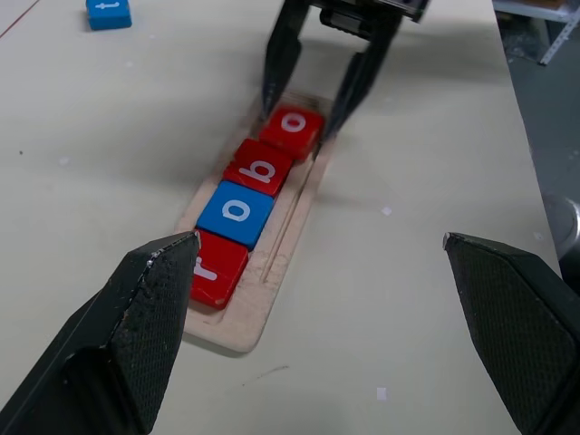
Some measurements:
grip width for the blue block @ column 236, row 213: 3.1 centimetres
measured depth of the blue block @ column 236, row 213: 18.2 centimetres
